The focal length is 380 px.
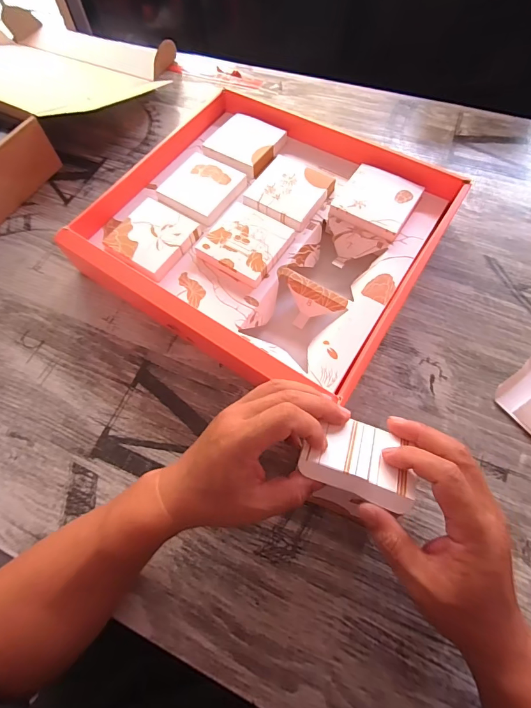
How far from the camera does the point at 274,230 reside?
436 millimetres

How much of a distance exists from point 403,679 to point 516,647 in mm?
111

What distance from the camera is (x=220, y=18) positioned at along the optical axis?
1637 millimetres

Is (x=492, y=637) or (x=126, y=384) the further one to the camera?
(x=126, y=384)

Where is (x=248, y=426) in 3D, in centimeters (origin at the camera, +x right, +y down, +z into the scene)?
(-1.3, 5.0, 27.9)

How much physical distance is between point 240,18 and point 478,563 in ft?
7.314

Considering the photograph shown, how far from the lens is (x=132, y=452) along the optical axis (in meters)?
0.397

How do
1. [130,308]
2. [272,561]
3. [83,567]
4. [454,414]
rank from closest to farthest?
[83,567] → [272,561] → [454,414] → [130,308]

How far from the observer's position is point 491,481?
388 millimetres

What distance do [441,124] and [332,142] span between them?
212mm

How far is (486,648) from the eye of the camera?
26.8cm

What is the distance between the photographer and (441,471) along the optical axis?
270mm

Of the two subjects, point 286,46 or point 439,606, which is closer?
point 439,606

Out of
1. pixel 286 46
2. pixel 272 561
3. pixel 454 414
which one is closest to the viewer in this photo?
pixel 272 561

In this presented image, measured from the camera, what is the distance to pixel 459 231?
495 millimetres

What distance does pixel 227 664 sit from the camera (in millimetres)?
339

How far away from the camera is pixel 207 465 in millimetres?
282

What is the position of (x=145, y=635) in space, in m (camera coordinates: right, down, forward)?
(-0.103, 0.236, 0.344)

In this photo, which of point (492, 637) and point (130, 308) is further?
point (130, 308)

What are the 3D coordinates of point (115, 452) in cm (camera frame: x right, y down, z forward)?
(-15.7, 9.9, 39.8)

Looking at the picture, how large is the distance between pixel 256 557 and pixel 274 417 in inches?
6.55

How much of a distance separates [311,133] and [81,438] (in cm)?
48.8

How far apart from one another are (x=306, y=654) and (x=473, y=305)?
1.279 ft
